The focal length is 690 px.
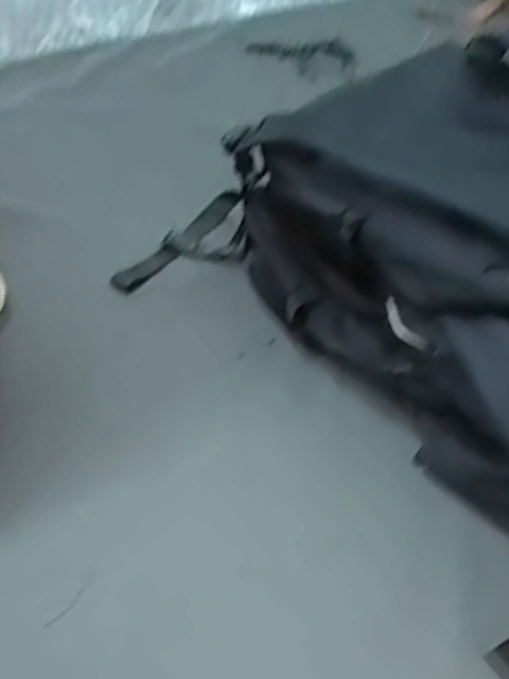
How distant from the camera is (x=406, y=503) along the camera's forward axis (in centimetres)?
62.0

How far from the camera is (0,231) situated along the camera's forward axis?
1.043 metres

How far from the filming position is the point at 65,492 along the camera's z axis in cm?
62.8

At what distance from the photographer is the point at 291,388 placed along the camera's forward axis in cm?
69.9

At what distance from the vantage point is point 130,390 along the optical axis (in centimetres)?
69.2

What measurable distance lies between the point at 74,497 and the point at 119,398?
0.372 ft

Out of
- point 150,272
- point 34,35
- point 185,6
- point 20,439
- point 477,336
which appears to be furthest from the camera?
point 185,6

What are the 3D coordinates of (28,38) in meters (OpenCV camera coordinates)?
(-0.484, -0.637, 1.528)

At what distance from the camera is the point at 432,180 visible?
74.3 centimetres

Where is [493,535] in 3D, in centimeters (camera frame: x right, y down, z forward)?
(21.2, 17.4, 59.6)

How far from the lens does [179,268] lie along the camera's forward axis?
0.821 metres

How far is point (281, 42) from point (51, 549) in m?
1.002

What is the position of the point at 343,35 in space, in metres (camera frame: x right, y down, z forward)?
(0.156, -0.532, 1.265)

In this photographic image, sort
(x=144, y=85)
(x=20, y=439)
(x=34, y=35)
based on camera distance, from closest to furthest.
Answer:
1. (x=20, y=439)
2. (x=144, y=85)
3. (x=34, y=35)

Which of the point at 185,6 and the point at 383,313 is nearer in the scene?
the point at 383,313

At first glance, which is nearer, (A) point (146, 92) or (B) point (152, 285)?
(B) point (152, 285)

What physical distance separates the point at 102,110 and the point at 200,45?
0.226 metres

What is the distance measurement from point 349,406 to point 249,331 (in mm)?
139

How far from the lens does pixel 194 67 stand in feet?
3.970

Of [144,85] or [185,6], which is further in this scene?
[185,6]

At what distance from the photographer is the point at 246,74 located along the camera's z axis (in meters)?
1.239

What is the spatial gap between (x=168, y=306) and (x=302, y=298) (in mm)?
165

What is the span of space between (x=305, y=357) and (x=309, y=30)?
769 mm
